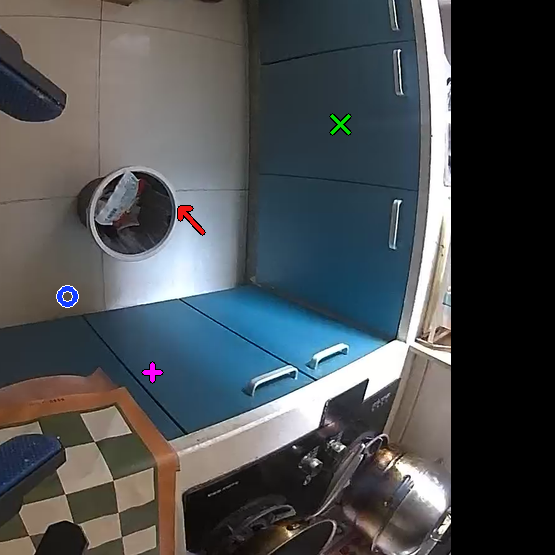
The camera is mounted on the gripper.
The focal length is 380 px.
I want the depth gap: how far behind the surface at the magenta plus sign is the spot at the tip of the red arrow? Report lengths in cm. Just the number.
49.6
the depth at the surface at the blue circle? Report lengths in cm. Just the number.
110.6
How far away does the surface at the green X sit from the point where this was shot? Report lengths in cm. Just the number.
100.1
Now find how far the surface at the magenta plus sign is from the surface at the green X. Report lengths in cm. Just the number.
84.5
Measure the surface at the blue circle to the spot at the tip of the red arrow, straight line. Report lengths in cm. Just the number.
48.5
